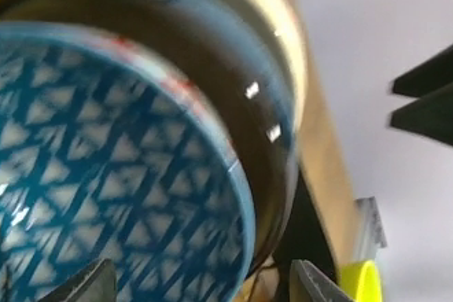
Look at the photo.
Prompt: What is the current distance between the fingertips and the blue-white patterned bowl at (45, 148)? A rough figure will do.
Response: It's 6 cm.

